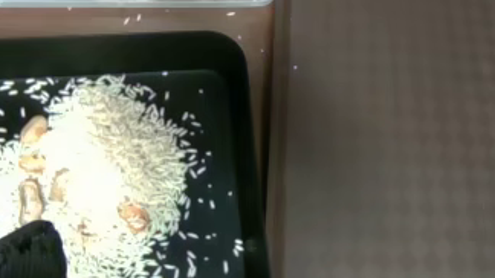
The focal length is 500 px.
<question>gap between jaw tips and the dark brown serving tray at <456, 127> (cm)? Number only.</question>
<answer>30.8</answer>
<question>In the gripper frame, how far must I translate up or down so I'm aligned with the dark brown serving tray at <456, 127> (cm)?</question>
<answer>down 13.3</answer>
